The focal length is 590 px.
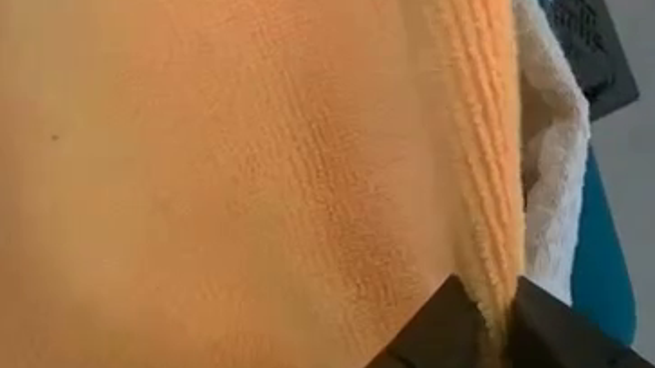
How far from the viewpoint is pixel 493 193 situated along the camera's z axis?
104 mm

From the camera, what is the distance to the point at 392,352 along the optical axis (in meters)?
0.073

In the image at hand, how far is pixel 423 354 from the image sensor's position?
71 millimetres

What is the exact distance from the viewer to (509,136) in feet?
0.351

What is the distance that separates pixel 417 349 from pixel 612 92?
1.997 feet

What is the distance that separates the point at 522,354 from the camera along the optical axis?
8.6 centimetres

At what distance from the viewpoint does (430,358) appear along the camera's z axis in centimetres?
7.0

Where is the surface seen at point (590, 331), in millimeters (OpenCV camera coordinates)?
(36, 20, 75)

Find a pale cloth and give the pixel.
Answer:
[553,103]

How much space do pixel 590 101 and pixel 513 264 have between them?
54.8 cm

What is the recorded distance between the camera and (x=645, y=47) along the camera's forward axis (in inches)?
55.66

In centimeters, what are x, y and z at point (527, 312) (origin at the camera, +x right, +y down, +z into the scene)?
(3.0, 2.0, 8.5)

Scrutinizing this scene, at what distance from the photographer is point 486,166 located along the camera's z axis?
4.15 inches
